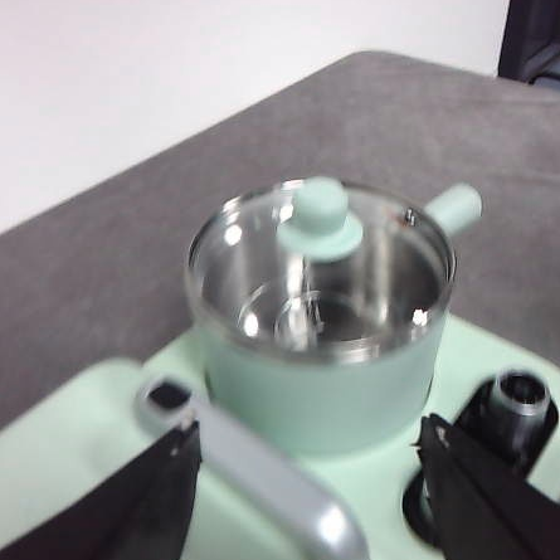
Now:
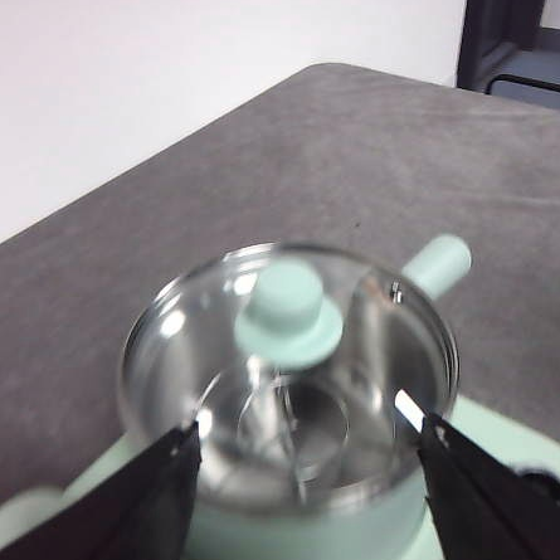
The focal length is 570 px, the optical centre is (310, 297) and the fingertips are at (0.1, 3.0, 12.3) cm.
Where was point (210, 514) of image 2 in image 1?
[250, 358]
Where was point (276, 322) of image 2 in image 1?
[309, 223]
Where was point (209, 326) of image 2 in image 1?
[259, 245]
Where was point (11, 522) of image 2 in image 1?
[98, 382]
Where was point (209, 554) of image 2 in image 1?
[246, 402]
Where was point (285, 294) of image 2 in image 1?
[318, 198]
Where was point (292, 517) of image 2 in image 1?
[311, 361]
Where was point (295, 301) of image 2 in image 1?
[326, 203]
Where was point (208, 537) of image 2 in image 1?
[246, 385]
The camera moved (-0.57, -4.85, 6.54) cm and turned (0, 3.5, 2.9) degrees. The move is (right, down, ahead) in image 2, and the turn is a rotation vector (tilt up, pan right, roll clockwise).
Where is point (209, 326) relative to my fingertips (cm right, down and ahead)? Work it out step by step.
Same point in image 1: (259, 245)
Lens distortion: small
Without the rotation = (259, 245) rotated by (0, -3.5, -2.9) degrees = (221, 248)
Disparity in y = 248 - 326 = -78 px
Pixels from centre = 248 - 297 = -49 px
Depth = (focal length * move down - pixels from centre * move ahead) / disparity = (570 * (-4.85) - (-49) * 6.54) / (-78) = (-2764.5 - (-320.46)) / (-78) = -2444.04 / (-78) = 31.3 cm
Right of the camera = (x - centre x) * depth / focal length = (209 - 310) * 31.3 / 570 = -5.5 cm
Down from the camera = (y - centre y) * depth / focal length = (326 - 297) * 31.3 / 570 = 1.6 cm
From the fingertips = (right, down, depth) - fingertips = (-5.5, 1.6, 31.3) - (0.1, 3.0, 12.3) = (-5.6, -1.4, 19.0) cm
If I closed now, would that point be between the fingertips? no
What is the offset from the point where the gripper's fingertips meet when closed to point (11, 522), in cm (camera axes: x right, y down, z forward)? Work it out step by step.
Same point in image 1: (98, 382)
Lens distortion: small
Without the rotation = (98, 382) rotated by (0, -3.5, -2.9) degrees = (62, 396)
Disparity in y = 396 - 522 = -126 px
Pixels from centre = 396 - 297 = 99 px
Depth = (focal length * move down - pixels from centre * move ahead) / disparity = (570 * (-4.85) - 99 * 6.54) / (-126) = (-2764.5 - 647.46) / (-126) = -3411.96 / (-126) = 27.1 cm
Right of the camera = (x - centre x) * depth / focal length = (11 - 310) * 27.1 / 570 = -14.2 cm
Down from the camera = (y - centre y) * depth / focal length = (522 - 297) * 27.1 / 570 = 10.7 cm
From the fingertips = (right, down, depth) - fingertips = (-14.2, 10.7, 27.1) - (0.1, 3.0, 12.3) = (-14.3, 7.7, 14.8) cm
If I closed now, would that point be between the fingertips? no
